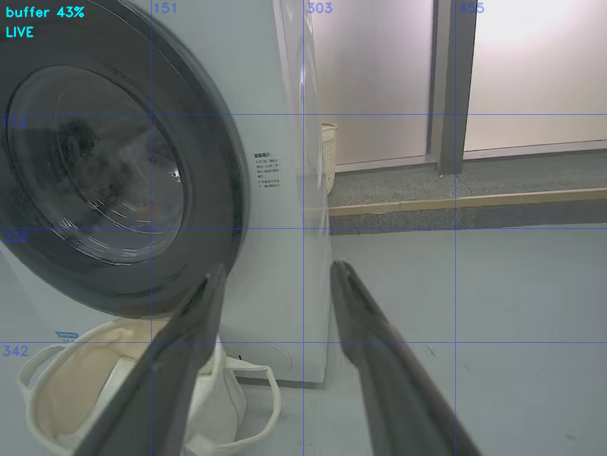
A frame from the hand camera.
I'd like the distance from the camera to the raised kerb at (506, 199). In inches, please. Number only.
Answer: 40.7
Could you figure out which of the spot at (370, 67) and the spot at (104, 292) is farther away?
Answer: spot at (370, 67)
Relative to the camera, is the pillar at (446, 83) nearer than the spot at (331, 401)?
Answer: nope
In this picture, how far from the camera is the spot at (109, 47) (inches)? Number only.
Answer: 12.9
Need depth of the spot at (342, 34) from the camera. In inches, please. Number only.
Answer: 45.2
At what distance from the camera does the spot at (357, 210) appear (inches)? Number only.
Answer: 43.4
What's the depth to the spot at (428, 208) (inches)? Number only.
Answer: 42.4
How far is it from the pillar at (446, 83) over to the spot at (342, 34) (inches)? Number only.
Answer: 16.3
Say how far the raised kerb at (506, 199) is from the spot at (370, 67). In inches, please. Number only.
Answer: 26.4
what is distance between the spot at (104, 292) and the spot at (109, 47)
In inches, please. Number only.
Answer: 15.0
